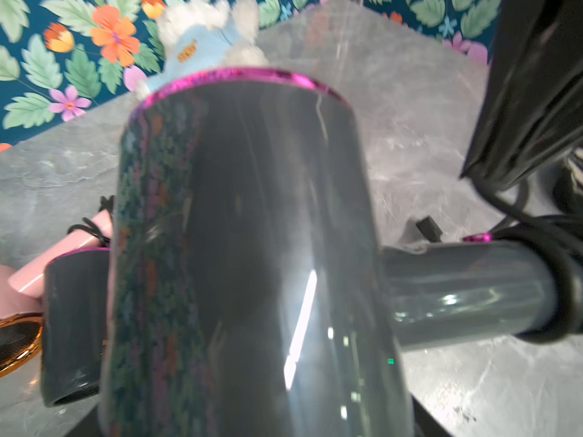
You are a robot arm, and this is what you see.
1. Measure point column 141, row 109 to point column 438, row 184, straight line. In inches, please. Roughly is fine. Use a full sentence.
The distance from point column 141, row 109 to point column 438, row 184 is 16 inches.
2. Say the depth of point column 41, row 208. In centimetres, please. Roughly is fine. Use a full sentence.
In this image, the depth of point column 41, row 208 is roughly 30 centimetres.
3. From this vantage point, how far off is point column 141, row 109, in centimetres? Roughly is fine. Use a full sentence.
Point column 141, row 109 lies at roughly 6 centimetres from the camera.
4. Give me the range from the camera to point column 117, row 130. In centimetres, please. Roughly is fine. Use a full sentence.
In camera coordinates, point column 117, row 130 has a depth of 38 centimetres.
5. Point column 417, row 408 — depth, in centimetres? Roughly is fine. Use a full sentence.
Along the camera's viewing axis, point column 417, row 408 is 7 centimetres out.
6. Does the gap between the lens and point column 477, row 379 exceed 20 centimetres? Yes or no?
yes
